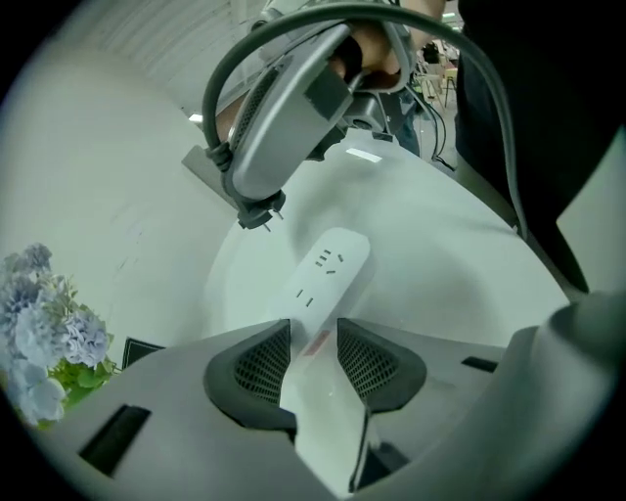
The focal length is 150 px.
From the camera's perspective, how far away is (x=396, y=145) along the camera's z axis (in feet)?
0.70

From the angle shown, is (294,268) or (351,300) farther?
(294,268)

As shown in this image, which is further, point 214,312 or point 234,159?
point 214,312

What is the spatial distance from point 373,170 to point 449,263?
0.17 m

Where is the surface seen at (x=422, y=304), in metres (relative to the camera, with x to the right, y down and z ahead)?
(0.089, 0.045, 0.099)

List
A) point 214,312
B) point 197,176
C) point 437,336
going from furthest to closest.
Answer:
point 197,176
point 214,312
point 437,336

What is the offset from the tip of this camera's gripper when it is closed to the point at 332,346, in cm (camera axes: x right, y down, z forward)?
(1.0, 3.4, 0.6)

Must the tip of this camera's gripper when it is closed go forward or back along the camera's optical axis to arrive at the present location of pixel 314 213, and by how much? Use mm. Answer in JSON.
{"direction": "forward", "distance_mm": 113}

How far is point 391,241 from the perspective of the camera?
140mm

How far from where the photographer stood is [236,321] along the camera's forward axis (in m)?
0.19

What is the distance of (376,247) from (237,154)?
0.464 ft

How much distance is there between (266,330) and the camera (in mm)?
92

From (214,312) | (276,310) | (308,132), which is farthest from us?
(214,312)

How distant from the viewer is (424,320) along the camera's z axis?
92 mm

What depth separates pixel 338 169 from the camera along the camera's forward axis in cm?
25.4

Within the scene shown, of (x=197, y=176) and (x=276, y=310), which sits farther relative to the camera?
(x=197, y=176)

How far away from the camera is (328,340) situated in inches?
4.71

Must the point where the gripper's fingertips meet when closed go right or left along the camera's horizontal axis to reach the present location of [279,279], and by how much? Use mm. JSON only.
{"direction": "left", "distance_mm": 51}

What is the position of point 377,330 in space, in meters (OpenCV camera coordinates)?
(0.043, 0.054, 0.086)

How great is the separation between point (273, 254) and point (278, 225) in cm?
6.2

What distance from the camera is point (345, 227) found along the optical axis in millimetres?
179

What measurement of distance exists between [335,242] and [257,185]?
3.28 inches

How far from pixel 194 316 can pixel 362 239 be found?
0.44 m

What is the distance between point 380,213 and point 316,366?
0.17m

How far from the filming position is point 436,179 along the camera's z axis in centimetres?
14.3

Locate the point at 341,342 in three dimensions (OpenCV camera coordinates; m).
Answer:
(0.023, 0.073, 0.101)

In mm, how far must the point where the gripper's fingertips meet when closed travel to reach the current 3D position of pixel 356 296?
36
